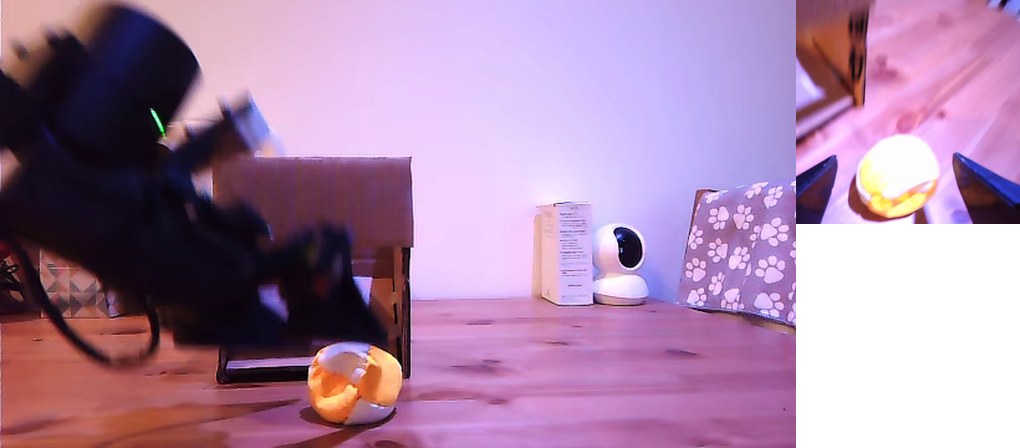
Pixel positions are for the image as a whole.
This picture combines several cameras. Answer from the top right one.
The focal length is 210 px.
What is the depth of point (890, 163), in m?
0.137
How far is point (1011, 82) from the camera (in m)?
0.276
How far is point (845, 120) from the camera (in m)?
0.205
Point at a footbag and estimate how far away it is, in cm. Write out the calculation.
Location: (897, 175)
Opposite edges: (870, 149), (925, 203)
Span in pixels = sqrt((925 - 870)^2 + (203 - 149)^2) = 77 px
Real span: about 5.2 cm
Distance = focal length * real span / span in pixels = 210 * 5.2 / 77 = 14.2 cm
